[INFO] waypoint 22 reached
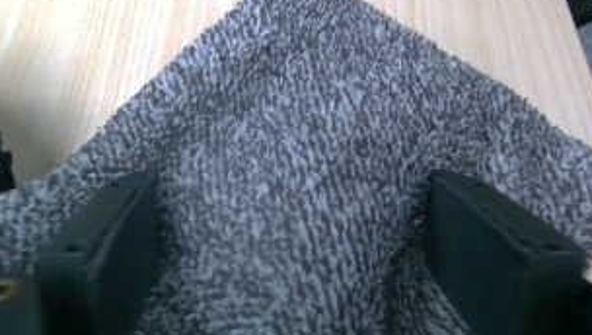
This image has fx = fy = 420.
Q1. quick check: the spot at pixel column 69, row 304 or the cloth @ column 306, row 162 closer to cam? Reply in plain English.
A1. The spot at pixel column 69, row 304 is nearer the lens.

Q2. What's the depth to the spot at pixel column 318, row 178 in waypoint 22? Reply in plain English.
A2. Around 4.0 inches.

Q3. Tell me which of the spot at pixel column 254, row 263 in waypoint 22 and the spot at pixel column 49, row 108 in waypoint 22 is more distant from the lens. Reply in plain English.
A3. The spot at pixel column 49, row 108 in waypoint 22 is the farther one.

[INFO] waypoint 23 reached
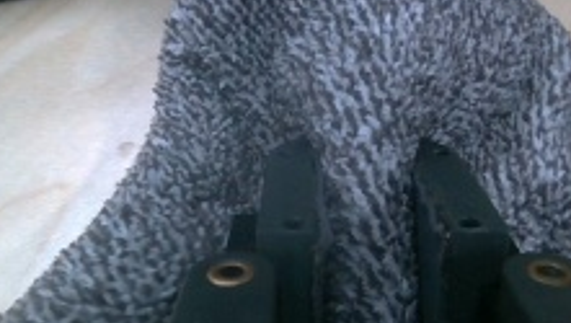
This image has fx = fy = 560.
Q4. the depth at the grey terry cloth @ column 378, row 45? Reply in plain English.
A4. Somewhere near 3.4 inches.

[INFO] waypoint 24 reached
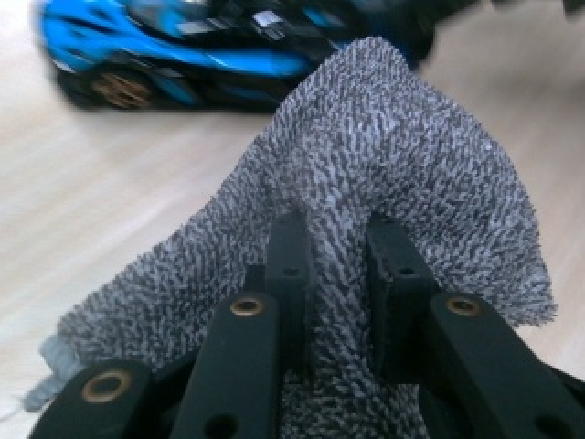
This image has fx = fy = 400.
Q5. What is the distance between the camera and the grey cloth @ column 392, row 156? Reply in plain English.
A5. Around 3.4 inches.

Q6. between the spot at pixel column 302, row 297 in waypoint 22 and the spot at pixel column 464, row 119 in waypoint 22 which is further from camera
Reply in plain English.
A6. The spot at pixel column 464, row 119 in waypoint 22 sits farther back.

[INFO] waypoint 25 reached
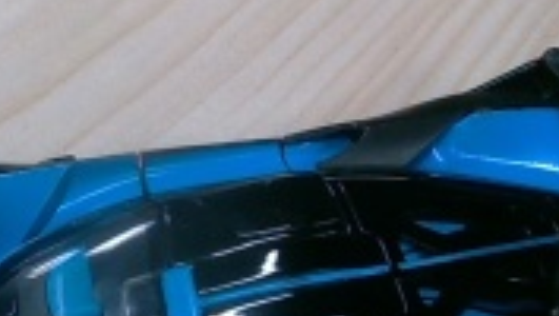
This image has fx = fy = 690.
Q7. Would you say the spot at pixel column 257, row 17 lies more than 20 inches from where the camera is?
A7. No.

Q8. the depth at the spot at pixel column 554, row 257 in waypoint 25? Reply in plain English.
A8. Maybe 4.0 inches.

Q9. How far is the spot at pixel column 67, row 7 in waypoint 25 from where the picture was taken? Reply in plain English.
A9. 6.1 inches or so.

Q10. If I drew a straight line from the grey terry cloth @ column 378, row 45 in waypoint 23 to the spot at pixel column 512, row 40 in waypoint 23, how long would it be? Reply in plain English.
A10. They're about 1.0 inches apart.

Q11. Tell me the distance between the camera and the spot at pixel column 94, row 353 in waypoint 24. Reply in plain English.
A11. Somewhere near 3.3 inches.

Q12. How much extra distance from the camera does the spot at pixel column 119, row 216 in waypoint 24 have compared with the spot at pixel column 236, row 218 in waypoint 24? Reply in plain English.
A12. Roughly 1.7 inches farther from the camera.

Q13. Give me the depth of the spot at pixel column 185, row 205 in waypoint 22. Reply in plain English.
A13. It's about 3.8 inches away.

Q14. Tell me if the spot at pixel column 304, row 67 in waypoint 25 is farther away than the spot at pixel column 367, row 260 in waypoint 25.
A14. Yes.

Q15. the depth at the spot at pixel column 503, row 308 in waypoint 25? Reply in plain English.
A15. Estimated at 3.9 inches.

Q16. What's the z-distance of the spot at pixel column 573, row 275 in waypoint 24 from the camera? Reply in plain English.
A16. I'd estimate 6.5 inches.

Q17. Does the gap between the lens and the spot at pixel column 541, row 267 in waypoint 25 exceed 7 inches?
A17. No.

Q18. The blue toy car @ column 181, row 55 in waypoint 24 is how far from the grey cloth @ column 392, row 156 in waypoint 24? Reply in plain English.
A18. The distance is about 3.6 inches.

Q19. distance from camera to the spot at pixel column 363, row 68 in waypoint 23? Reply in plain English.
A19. The camera is 3.4 inches from the spot at pixel column 363, row 68 in waypoint 23.

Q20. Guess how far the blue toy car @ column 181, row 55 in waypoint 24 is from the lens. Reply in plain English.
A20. The camera is 5.5 inches from the blue toy car @ column 181, row 55 in waypoint 24.

